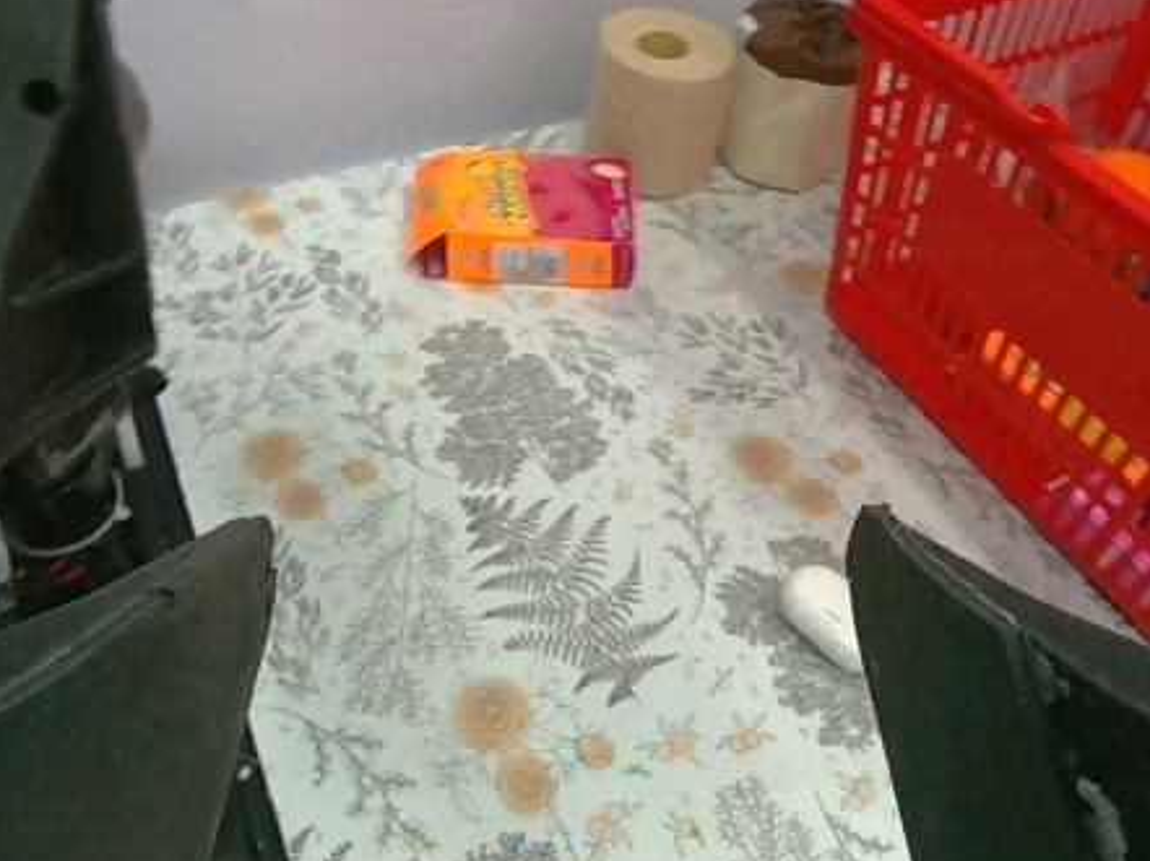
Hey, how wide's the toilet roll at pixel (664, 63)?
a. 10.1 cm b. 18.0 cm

a

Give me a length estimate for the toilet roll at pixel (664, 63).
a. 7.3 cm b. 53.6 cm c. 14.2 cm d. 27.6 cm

c

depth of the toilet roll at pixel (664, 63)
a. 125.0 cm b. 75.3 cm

b

